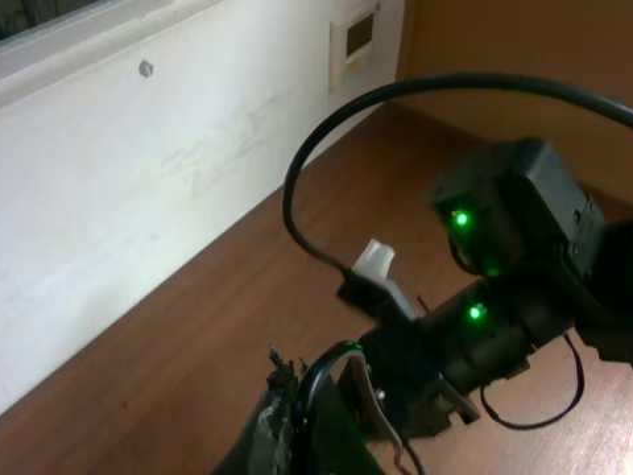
less depth (pixel [513, 359] vs pixel [67, 153]) - pixel [513, 359]
pixel [336, 306] depth from viewpoint - 672 mm
closer to viewer pixel [11, 215] vs pixel [352, 213] - pixel [11, 215]
